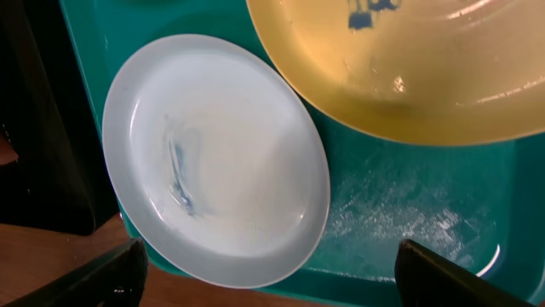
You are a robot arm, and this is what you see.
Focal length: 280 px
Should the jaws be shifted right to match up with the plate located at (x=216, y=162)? No
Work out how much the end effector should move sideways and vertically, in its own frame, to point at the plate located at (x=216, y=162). Shift 4.1 centimeters to the left and 2.2 centimeters down.
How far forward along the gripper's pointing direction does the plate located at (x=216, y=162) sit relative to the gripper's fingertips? 11.4 centimeters ahead.
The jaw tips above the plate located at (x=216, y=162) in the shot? No.
